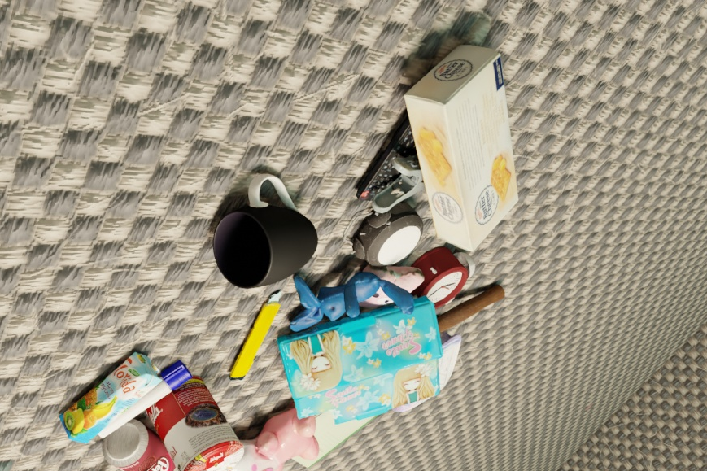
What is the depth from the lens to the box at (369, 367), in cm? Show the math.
Edge pixels: (288, 385), (442, 344)
True size across the view ≈ 22.9 cm
Size in pixels = √((442 − 288)² + (385 − 344)²) = 159 px
Focal length ≈ 750 px
Distance from the camera = focal length × true size ÷ size in pixels = 750 × 22.9 ÷ 159 = 108.0 cm
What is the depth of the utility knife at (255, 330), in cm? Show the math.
Edge pixels: (278, 290), (235, 379)
True size across the view ≈ 13.3 cm
Size in pixels = √((278 − 235)² + (379 − 290)²) = 99 px
Distance from the camera = focal length × true size ÷ size in pixels = 750 × 13.3 ÷ 99 = 100.8 cm
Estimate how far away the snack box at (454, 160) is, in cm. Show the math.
Edge pixels: (449, 53), (475, 249)
True size across the view ≈ 22.4 cm
Size in pixels = √((475 − 449)² + (249 − 53)²) = 198 px
Distance from the camera = focal length × true size ÷ size in pixels = 750 × 22.4 ÷ 198 = 84.8 cm
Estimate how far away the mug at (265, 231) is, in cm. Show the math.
Edge pixels: (223, 275), (304, 215)
True size across the view ≈ 11.0 cm
Size in pixels = √((304 − 223)² + (275 − 215)²) = 101 px
Distance from the camera = focal length × true size ÷ size in pixels = 750 × 11.0 ÷ 101 = 81.7 cm
